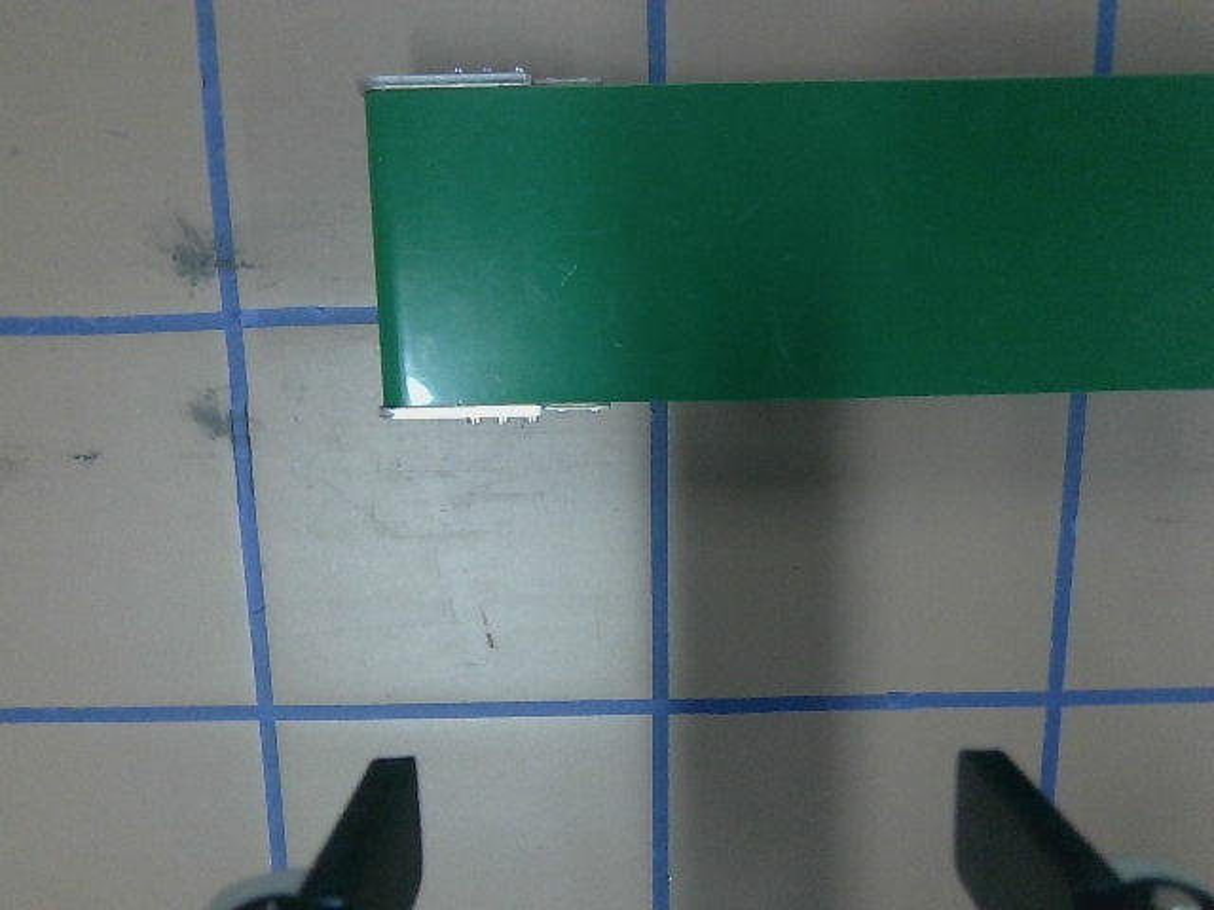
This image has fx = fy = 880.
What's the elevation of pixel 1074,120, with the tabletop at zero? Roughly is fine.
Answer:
About 7cm
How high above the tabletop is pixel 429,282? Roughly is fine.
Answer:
About 7cm
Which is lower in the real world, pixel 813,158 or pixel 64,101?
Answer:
Pixel 64,101
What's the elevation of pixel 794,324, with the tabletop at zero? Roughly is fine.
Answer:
About 7cm
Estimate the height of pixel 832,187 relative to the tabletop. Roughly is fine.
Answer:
About 7cm
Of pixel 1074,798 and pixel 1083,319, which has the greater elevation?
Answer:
Pixel 1083,319
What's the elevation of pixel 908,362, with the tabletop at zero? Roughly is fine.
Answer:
About 7cm
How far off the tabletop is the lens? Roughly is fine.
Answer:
About 50cm
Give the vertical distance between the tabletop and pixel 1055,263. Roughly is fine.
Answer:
About 7cm
